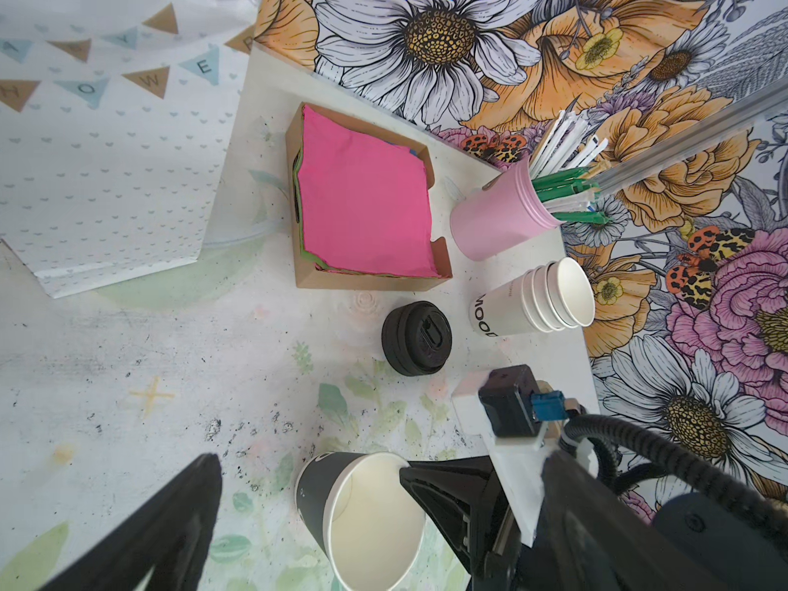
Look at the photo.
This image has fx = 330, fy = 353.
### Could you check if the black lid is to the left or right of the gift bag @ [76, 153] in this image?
right

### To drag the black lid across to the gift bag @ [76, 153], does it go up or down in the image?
up

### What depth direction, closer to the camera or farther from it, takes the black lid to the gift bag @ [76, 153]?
closer

